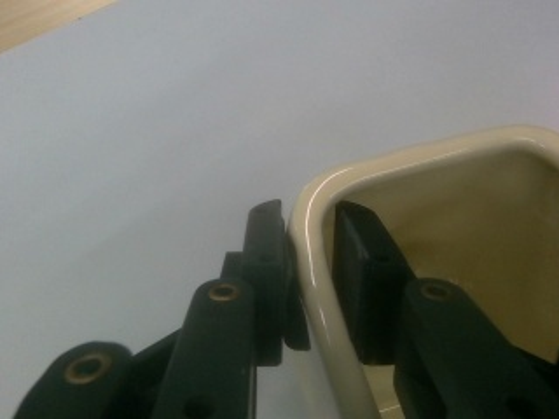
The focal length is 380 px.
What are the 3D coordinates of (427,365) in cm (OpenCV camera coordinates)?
(2.3, 2.5, 6.0)

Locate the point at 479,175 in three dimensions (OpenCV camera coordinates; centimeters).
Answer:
(4.9, -0.8, 9.4)

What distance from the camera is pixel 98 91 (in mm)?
229

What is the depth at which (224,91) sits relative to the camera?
23.4cm

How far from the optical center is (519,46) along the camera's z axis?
265mm

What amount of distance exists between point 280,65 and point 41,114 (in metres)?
0.149

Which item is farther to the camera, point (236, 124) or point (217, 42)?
point (217, 42)

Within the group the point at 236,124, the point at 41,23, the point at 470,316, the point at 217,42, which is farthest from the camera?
the point at 41,23

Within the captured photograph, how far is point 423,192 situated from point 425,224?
2.6 cm

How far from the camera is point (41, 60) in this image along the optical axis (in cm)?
23.6

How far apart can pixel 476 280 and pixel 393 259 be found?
3.58 inches

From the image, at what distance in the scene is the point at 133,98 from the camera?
0.747ft

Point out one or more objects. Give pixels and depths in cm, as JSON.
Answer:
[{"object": "cream ceramic cup", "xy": [462, 187], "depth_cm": 9.8}]

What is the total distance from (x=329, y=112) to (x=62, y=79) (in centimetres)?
16.7

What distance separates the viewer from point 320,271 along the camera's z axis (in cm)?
8.3

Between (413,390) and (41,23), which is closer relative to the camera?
(413,390)

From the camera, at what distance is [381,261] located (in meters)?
0.077

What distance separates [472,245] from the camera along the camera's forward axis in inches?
5.05
